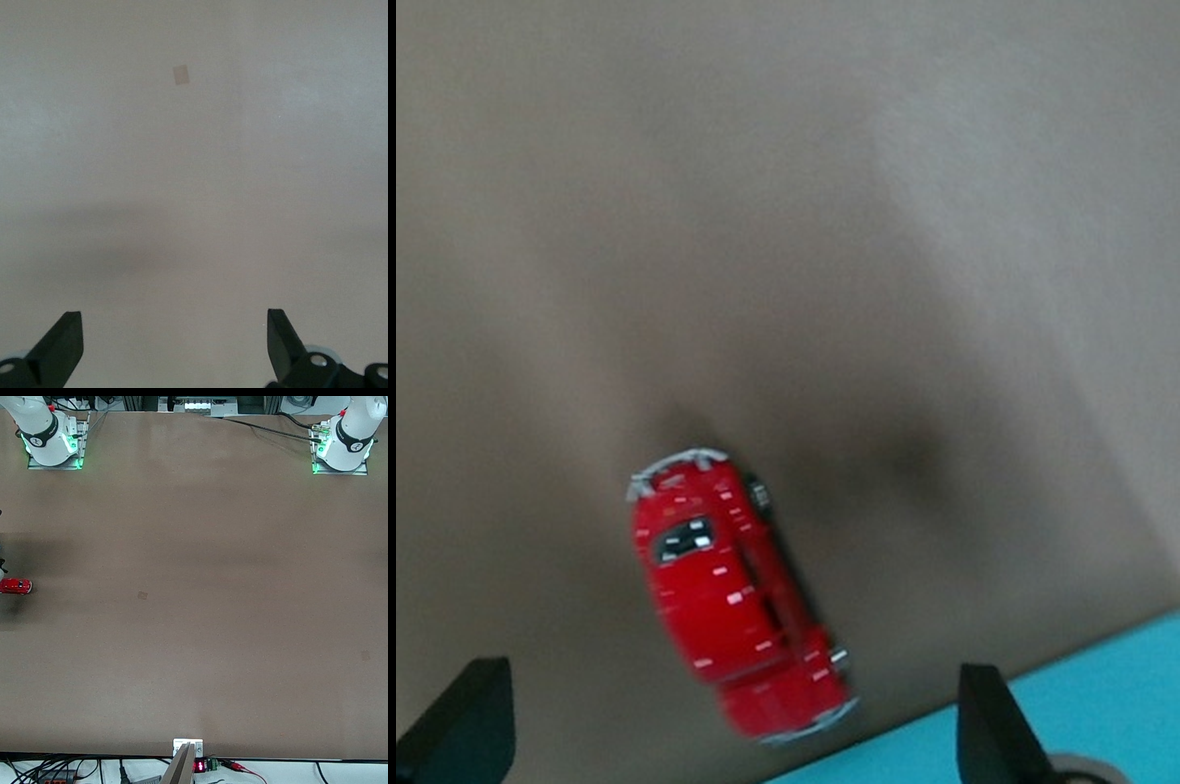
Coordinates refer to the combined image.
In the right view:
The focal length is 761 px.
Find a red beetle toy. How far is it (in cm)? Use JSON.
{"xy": [734, 599], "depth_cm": 24.4}
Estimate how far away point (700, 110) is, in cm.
25.0
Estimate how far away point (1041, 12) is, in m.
0.231
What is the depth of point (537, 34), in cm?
25.2
